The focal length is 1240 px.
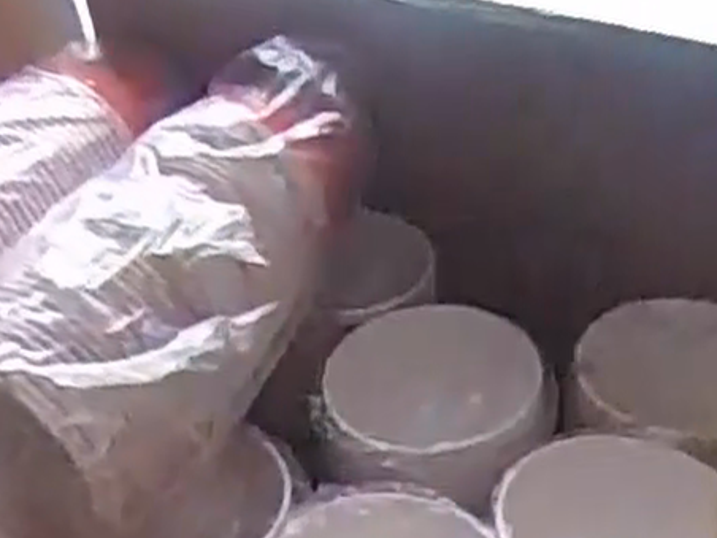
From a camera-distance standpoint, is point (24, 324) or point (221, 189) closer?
point (24, 324)

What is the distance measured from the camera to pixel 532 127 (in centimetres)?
106.3

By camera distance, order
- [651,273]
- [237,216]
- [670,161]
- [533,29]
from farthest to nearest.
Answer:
[651,273] → [670,161] → [533,29] → [237,216]

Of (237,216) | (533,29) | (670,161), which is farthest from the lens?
(670,161)

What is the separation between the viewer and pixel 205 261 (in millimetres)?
786

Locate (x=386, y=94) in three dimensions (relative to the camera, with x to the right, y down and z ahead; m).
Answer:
(0.024, -0.149, 1.053)

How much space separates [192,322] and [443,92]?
37.2 cm

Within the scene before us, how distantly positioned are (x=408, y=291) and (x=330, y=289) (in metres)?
0.06

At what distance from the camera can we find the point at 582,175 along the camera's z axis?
1.12 metres

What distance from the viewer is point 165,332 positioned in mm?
742

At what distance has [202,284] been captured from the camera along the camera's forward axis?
775mm

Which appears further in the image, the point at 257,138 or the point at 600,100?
the point at 600,100

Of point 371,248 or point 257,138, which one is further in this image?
point 371,248

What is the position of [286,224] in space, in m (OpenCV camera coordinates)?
(-0.048, -0.030, 0.827)

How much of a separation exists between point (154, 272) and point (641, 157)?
49.6 cm

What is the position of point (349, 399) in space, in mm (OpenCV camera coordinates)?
(-7, 98, 930)

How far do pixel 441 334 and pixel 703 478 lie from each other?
0.22 m

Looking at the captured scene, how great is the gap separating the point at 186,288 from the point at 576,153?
1.503 ft

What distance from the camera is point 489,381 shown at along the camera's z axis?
91.5 centimetres

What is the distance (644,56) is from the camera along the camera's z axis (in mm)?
929

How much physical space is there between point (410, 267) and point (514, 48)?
18.9cm

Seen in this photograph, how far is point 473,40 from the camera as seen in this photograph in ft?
3.13

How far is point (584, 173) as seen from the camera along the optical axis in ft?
3.67
